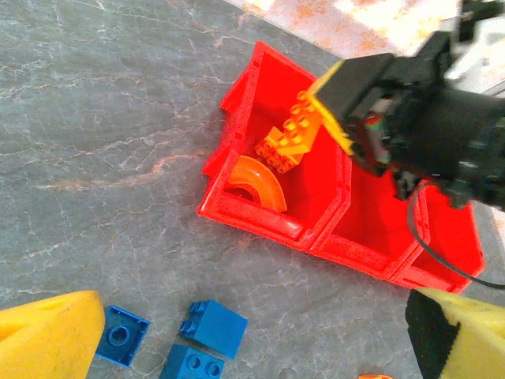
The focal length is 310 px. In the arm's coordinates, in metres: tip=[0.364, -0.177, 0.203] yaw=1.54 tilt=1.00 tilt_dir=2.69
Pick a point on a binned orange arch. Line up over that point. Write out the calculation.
Binned orange arch: pixel (249, 175)
Spot straight below the gripper: (132, 319)
Gap right in the picture ≈ 0.098 m
Gap up in the picture ≈ 0.141 m
Picture right, in the arm's axes = (cos(yaw), sin(yaw)) = (cos(1.54), sin(1.54)) = (0.031, 1.000)
Picture up, in the arm's axes = (-sin(yaw), cos(yaw)) = (-1.000, 0.031)
Move = gap right × picture right + gap up × picture up = 0.098 × (0.031, 1.000) + 0.141 × (-1.000, 0.031) = (-0.138, 0.102) m
Goal = tip + move = (0.364, -0.177) + (-0.138, 0.102) = (0.226, -0.075) m
Distance to move = √((-0.138)² + 0.102²) = 0.172 m
Lined up to begin with (within 0.02 m)? 0.172 ≥ 0.02, so no
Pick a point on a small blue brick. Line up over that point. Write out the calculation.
Small blue brick: pixel (125, 331)
Spot straight below the gripper: (132, 319)
Gap right in the picture ≈ -0.004 m
Gap up in the picture ≈ -0.007 m
Picture right, in the arm's axes = (cos(yaw), sin(yaw)) = (cos(1.54), sin(1.54)) = (0.031, 1.000)
Picture up, in the arm's axes = (-sin(yaw), cos(yaw)) = (-1.000, 0.031)
Move = gap right × picture right + gap up × picture up = -0.004 × (0.031, 1.000) + (-0.007) × (-1.000, 0.031) = (0.007, -0.004) m
Goal = tip + move = (0.364, -0.177) + (0.007, -0.004) = (0.371, -0.181) m
Distance to move = √(0.007² + (-0.004)²) = 0.008 m
Lined up to begin with (within 0.02 m)? 0.008 < 0.02, so yes
